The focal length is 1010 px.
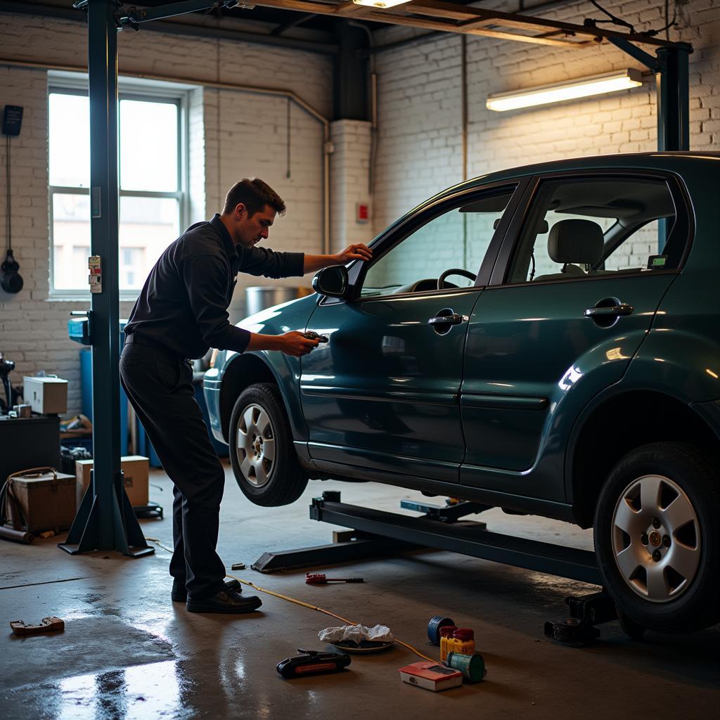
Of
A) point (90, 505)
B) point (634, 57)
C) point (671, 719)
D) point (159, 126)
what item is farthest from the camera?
point (159, 126)

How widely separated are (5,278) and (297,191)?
3139 mm

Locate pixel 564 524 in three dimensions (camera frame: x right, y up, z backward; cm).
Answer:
(128, -103, -630)

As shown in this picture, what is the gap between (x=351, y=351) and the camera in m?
4.55

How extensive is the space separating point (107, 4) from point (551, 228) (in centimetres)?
303

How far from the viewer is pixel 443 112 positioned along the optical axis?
9727 millimetres

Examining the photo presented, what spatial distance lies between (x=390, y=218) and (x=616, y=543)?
7.36 meters

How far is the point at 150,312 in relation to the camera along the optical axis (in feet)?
14.6

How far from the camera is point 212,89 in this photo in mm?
9922

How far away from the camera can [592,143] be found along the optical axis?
8.30m

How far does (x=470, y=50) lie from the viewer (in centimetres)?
941

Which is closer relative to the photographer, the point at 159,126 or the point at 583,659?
the point at 583,659

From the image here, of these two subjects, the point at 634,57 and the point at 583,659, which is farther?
the point at 634,57

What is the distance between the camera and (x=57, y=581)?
4.89m

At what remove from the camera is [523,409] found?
372 centimetres

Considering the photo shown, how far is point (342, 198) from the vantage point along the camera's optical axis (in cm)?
1055

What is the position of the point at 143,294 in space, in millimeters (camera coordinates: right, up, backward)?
(-974, 292, -4543)

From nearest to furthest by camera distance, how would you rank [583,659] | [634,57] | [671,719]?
[671,719] < [583,659] < [634,57]

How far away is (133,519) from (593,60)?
209 inches

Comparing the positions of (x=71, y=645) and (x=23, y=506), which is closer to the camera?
(x=71, y=645)

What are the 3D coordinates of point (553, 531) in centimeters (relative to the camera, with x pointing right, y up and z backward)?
(116, -103, -610)

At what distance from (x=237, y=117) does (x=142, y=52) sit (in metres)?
1.10

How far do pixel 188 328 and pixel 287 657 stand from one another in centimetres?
152
